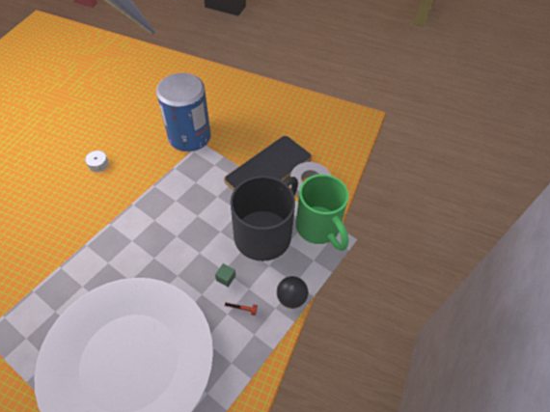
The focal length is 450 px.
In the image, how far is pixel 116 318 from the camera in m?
0.581

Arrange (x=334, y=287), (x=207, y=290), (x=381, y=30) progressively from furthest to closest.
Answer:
1. (x=381, y=30)
2. (x=334, y=287)
3. (x=207, y=290)

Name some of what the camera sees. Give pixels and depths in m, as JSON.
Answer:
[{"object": "can", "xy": [184, 111], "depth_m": 0.674}, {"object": "mug", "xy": [322, 200], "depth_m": 0.675}, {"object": "gear", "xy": [96, 161], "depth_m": 0.716}, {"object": "phone", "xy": [270, 162], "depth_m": 0.734}]

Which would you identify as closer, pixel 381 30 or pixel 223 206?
pixel 223 206

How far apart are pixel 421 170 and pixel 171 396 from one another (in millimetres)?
1590

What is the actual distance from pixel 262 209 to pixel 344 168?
6.44 inches

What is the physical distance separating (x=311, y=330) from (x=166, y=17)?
1.877 metres

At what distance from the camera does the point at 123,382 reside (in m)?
0.536

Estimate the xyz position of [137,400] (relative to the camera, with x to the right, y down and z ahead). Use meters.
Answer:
(-0.164, 0.232, 0.524)

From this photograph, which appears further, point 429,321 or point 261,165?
point 429,321

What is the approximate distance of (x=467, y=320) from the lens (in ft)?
3.277

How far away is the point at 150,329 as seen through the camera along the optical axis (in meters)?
0.574

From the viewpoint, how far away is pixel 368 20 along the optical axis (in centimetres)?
247.6

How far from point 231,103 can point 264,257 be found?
1.088 ft

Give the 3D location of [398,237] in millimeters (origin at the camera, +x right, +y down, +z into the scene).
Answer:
(465, 121, 1691)

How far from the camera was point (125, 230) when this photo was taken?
2.175 feet

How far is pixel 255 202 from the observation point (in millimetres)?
660

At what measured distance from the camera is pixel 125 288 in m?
0.591
